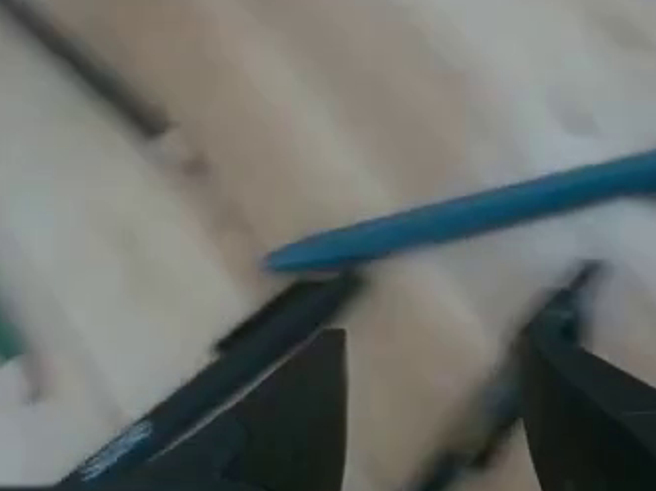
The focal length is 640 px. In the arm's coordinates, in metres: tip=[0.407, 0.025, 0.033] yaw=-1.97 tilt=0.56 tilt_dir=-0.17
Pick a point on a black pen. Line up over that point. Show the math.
Black pen: at (460, 444)
Spot straight below the gripper: (445, 348)
Offset right in the image ~ 0.003 m
Offset up in the image ~ -0.023 m
Image right, in the arm's axes = (cos(yaw), sin(yaw)) = (cos(-1.97), sin(-1.97)) = (-0.389, -0.921)
Image up, in the arm's axes = (-sin(yaw), cos(yaw)) = (0.921, -0.389)
Move = offset right * image right + offset up * image up = 0.003 * (-0.389, -0.921) + (-0.023) * (0.921, -0.389) = (-0.022, 0.006) m
Target = tip + move = (0.407, 0.025) + (-0.022, 0.006) = (0.385, 0.031) m
Distance to move = sqrt((-0.022)**2 + 0.006**2) = 0.023 m
Lined up before the move (within 0.02 m)? 0.023 >= 0.02, so no
